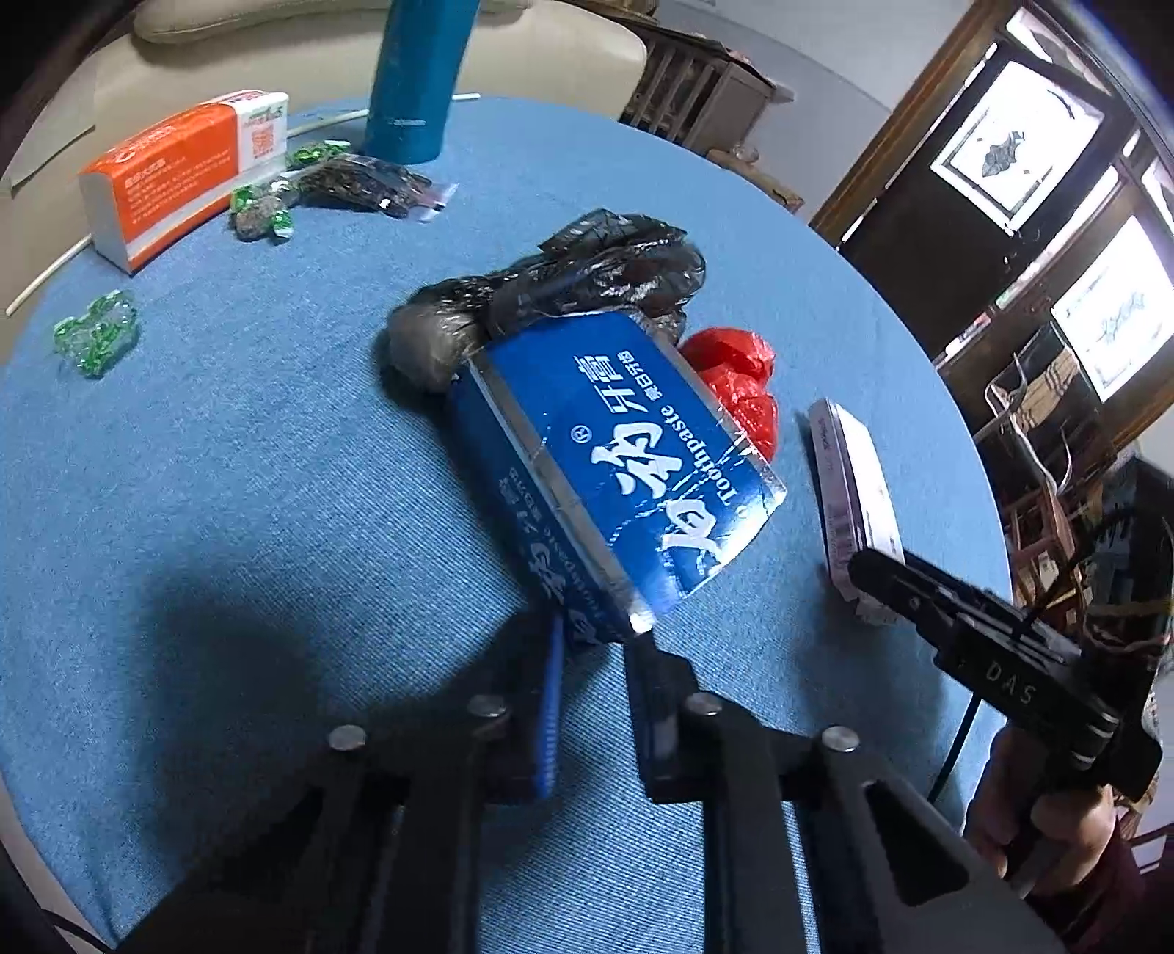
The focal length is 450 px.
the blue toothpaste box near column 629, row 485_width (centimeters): 6.7
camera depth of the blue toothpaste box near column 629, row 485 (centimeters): 11.0
